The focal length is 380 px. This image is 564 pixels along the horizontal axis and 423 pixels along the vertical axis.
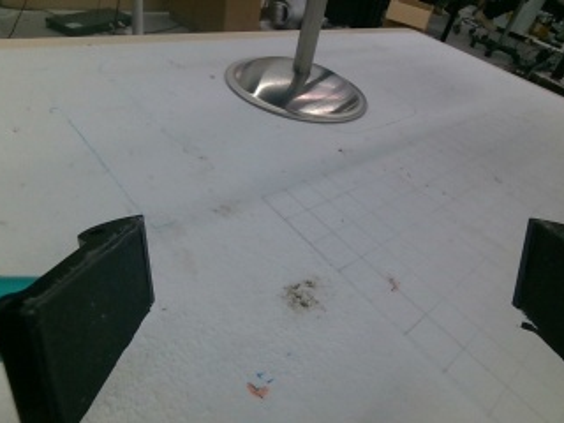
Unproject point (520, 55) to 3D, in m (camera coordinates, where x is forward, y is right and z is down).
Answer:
(3.338, 2.146, -1.402)

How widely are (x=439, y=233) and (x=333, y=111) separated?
6.43 inches

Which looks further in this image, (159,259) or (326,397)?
(159,259)

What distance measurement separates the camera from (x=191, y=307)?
0.586 feet

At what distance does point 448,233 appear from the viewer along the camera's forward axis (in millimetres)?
261

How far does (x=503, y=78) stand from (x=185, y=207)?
0.616 m

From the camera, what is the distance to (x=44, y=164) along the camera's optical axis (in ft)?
0.766

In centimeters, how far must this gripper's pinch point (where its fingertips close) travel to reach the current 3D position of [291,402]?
8.2

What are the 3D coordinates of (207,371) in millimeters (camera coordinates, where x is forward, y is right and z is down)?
(158, -31, 65)

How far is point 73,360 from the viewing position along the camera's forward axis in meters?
0.065

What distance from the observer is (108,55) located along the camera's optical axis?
369 millimetres

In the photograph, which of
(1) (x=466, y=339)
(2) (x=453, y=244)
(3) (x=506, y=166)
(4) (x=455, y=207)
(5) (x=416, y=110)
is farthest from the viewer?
(5) (x=416, y=110)

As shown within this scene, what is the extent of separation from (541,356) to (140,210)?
0.232 meters

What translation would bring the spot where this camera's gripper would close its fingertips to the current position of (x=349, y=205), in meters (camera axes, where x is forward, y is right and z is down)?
(0.149, 0.033, -0.012)

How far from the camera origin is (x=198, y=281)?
0.191 metres

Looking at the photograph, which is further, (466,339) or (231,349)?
(466,339)

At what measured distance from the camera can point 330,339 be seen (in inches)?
7.08

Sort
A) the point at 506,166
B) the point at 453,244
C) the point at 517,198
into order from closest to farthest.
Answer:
the point at 453,244 → the point at 517,198 → the point at 506,166

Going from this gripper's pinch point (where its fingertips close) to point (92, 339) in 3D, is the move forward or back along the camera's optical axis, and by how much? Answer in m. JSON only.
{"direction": "back", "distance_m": 0.042}

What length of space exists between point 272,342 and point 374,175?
0.563 ft

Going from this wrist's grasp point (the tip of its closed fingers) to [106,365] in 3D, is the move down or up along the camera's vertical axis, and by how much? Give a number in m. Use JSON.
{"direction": "down", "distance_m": 0.023}

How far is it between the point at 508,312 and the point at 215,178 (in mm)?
196

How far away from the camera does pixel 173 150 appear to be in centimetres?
27.1

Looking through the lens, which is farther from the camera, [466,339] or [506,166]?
[506,166]

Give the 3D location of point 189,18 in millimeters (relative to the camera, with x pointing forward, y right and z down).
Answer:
(2206, -530, -1109)

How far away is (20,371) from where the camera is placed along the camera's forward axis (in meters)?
0.059

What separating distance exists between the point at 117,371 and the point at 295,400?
0.235 ft
